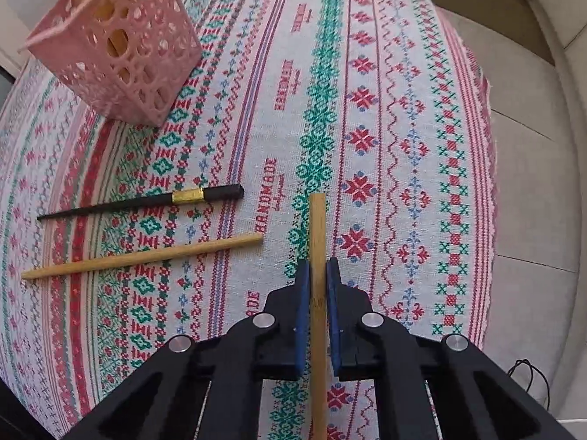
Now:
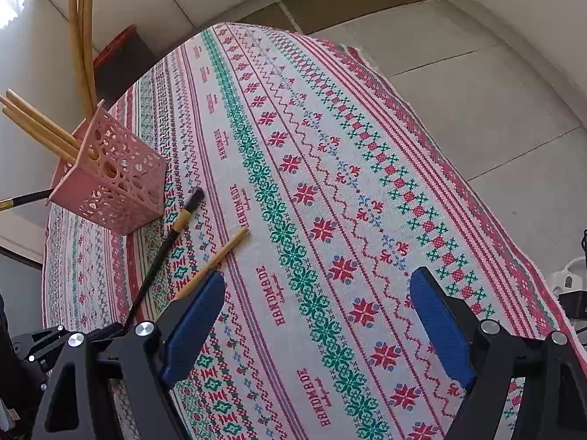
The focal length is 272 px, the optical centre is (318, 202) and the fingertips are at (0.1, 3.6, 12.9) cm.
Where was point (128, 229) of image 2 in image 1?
[110, 114]
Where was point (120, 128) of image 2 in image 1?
out of view
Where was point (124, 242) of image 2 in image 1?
[100, 124]
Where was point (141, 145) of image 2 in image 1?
[181, 19]
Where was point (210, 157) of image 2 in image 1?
[262, 93]
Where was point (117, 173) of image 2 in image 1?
[125, 52]
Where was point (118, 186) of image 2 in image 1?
[118, 73]
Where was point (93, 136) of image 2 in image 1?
out of view
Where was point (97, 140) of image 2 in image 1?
out of view
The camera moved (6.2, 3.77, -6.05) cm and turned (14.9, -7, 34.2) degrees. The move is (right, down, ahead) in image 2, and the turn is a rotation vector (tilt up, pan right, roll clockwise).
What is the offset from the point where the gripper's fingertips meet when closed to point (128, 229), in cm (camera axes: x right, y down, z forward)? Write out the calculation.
Same point in image 1: (110, 114)
Lens distortion: significant, but it mostly cancels in the depth
With the camera's turn undone = (110, 114) rotated by (-14.9, 7, -34.2) degrees = (163, 299)
Parallax in y = 299 - 229 = 70 px
Pixels from centre = 299 - 202 = 97 px
Depth = (focal length · move down - pixels from centre · move ahead) / parallax = (272 · 3.77 - 97 · (-6.05)) / 70 = (1025.44 - (-586.85)) / 70 = 1612.29 / 70 = 23.0 cm
Right of the camera ≈ -19.6 cm
Down from the camera ≈ 2.8 cm
From the fingertips = (right, down, depth) - fingertips = (-19.6, 2.8, 23.0) - (0.1, 3.6, 12.9) = (-19.7, -0.8, 10.1) cm
Between the fingers? no
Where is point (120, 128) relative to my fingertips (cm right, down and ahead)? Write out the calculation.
Same point in image 1: out of view, so can't triangulate
Depth ≈ 19.0 cm
Right of the camera ≈ -17.9 cm
Down from the camera ≈ -6.6 cm
From the fingertips = (right, down, depth) - fingertips = (-17.9, -6.6, 19.0) - (0.1, 3.6, 12.9) = (-18.0, -10.2, 6.1) cm
Between the fingers? no
